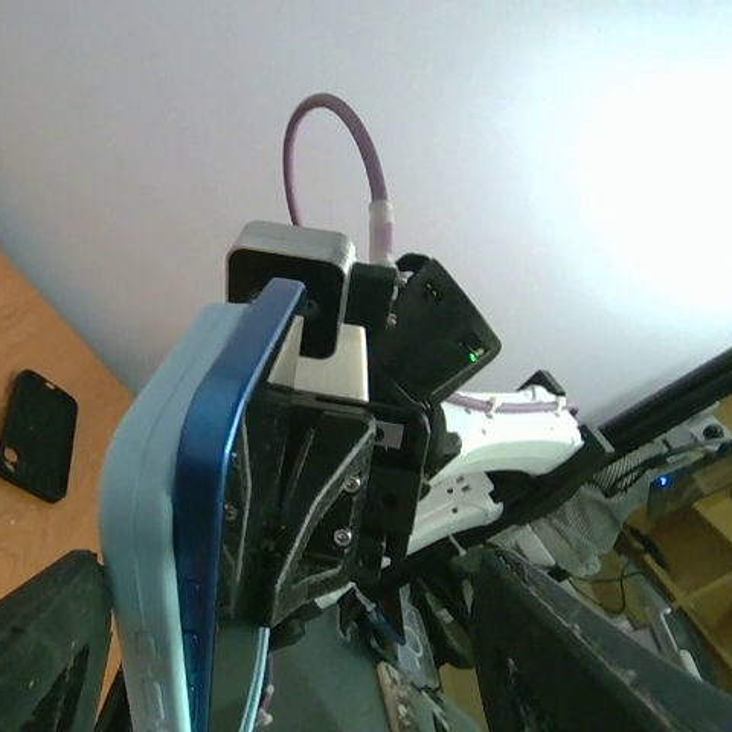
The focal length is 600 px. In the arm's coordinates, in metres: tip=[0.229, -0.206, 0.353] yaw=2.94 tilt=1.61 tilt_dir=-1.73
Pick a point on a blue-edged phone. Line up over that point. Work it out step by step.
Blue-edged phone: pixel (217, 407)
Spot straight below the gripper: (191, 651)
Gap right in the image ~ -0.029 m (measured in the arm's xy plane; from this camera angle, the point appears right of the landing spot)
Gap up in the image ~ 0.007 m
Image right, in the arm's axes = (cos(yaw), sin(yaw)) = (cos(2.94), sin(2.94)) = (-0.980, 0.200)
Image up, in the arm's axes = (-sin(yaw), cos(yaw)) = (-0.200, -0.980)
Move = gap right * image right + gap up * image up = -0.029 * (-0.980, 0.200) + 0.007 * (-0.200, -0.980) = (0.027, -0.013) m
Target = tip + move = (0.229, -0.206) + (0.027, -0.013) = (0.256, -0.219) m
Distance to move = sqrt(0.027**2 + (-0.013)**2) = 0.030 m
Lined up already (within 0.02 m)? 0.030 >= 0.02, so no
